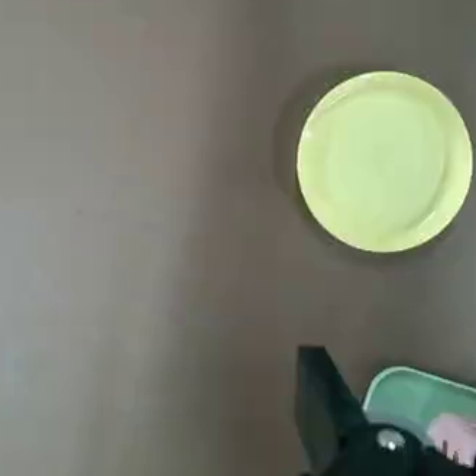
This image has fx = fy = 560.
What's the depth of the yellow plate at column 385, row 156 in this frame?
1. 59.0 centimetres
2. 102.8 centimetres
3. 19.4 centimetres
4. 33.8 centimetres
1
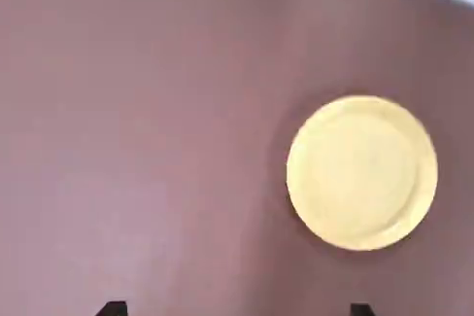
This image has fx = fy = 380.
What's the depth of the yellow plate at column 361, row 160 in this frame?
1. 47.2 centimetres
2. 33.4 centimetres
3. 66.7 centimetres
1
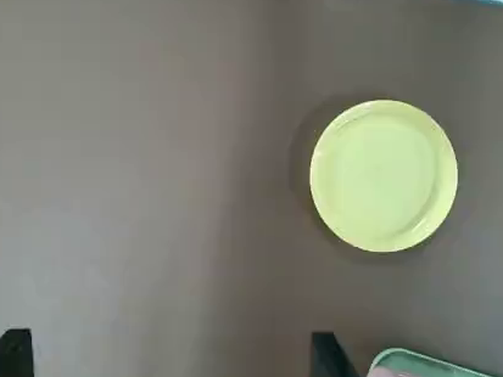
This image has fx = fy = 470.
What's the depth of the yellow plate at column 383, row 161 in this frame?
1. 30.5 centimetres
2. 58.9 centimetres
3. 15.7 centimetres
2
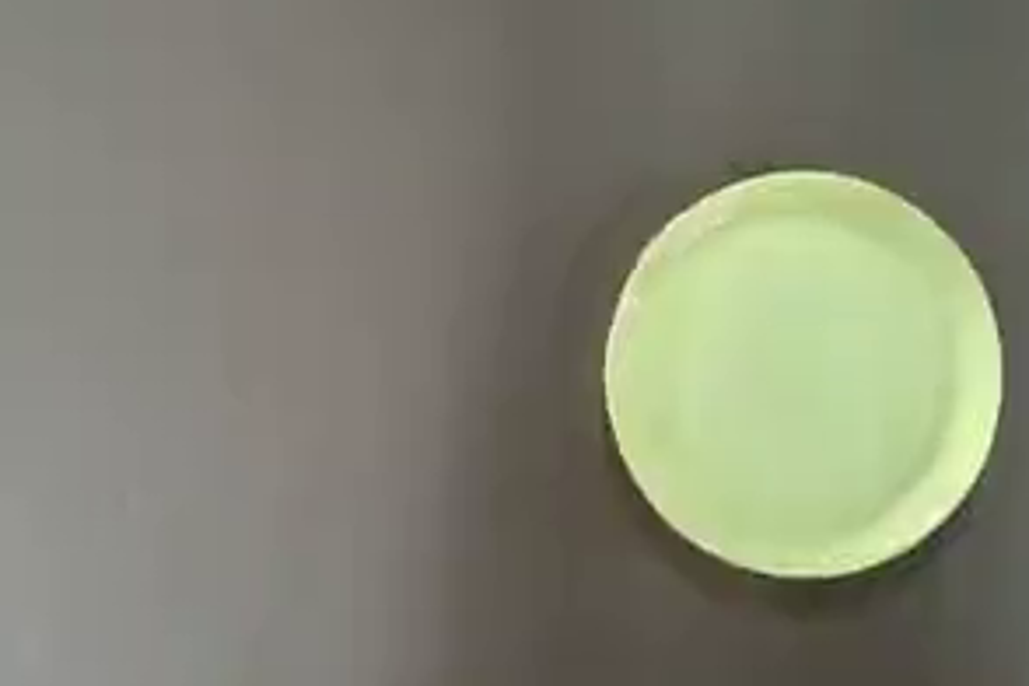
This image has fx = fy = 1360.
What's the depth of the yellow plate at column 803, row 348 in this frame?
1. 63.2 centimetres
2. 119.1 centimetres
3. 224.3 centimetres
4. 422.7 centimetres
1
